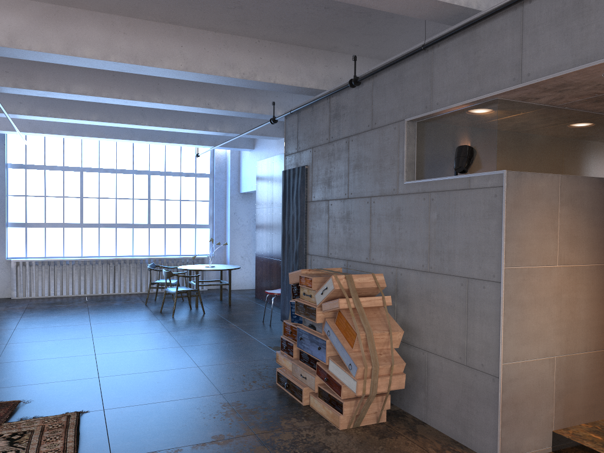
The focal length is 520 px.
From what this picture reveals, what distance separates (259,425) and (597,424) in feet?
9.07

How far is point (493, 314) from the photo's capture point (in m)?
3.85

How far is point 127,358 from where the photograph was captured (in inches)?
262

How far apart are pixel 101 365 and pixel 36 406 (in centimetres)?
142

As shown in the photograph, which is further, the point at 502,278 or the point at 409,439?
the point at 409,439

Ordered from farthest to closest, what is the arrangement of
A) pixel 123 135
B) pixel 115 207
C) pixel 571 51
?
1. pixel 115 207
2. pixel 123 135
3. pixel 571 51

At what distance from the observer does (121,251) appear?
1275cm

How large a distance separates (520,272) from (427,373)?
4.28ft

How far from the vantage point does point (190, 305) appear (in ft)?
34.1

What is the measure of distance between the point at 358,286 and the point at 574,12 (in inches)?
101

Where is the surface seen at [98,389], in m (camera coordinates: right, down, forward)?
(-2.34, 1.57, 5.42)

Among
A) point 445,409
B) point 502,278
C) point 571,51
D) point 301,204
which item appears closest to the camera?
point 571,51

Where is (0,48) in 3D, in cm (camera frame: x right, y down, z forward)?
(-325, -190, 524)

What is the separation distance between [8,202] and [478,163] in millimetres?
11224

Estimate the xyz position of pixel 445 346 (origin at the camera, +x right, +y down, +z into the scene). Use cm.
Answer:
(101, 90, 435)

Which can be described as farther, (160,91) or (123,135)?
(123,135)

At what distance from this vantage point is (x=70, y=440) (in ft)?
13.3

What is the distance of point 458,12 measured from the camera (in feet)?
13.9

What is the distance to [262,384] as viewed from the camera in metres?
5.62

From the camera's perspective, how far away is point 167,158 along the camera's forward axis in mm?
13148

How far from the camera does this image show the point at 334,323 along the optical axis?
469 centimetres

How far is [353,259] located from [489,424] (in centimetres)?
240

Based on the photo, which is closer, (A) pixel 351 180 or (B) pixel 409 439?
(B) pixel 409 439
